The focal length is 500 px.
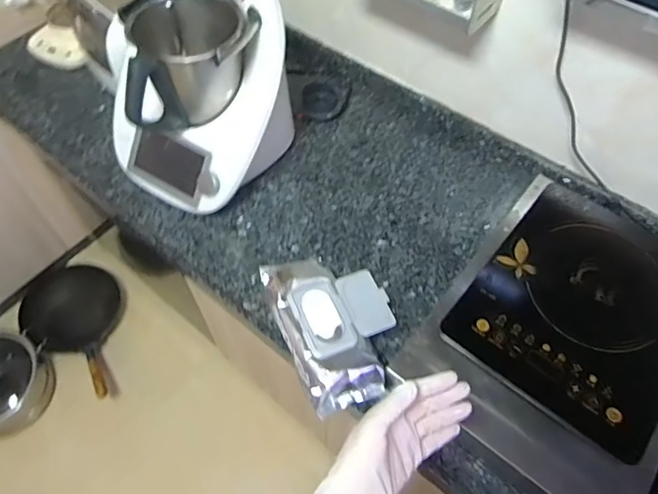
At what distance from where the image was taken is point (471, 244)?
2.952 ft

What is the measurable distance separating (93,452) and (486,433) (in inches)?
48.47

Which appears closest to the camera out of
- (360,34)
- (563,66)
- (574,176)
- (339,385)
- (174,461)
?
(339,385)

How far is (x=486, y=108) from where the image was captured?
0.939m

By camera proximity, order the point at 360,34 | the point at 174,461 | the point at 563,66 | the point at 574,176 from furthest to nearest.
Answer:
the point at 174,461 > the point at 360,34 > the point at 574,176 > the point at 563,66

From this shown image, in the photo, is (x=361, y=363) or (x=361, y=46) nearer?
(x=361, y=363)

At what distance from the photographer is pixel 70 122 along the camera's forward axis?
1.064 metres

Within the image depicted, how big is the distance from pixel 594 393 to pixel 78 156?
1001mm

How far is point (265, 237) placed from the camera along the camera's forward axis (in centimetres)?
91.2

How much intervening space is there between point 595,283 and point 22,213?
1.533 metres

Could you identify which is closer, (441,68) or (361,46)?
(441,68)

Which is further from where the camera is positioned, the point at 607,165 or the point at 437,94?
the point at 437,94

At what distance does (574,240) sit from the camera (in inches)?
29.60

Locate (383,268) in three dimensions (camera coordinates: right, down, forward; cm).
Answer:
(9.4, 3.8, 87.8)

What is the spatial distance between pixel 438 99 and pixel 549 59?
0.247m

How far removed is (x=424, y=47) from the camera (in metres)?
0.939

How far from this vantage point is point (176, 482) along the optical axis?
1.509 meters

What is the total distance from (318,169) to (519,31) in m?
0.424

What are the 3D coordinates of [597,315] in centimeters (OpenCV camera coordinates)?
(37.1, 9.5, 69.9)

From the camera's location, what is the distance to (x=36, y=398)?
1.458m

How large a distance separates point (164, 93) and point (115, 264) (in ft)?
3.297

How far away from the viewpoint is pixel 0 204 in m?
1.431

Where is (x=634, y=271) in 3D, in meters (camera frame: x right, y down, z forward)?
(0.438, 0.036, 0.725)
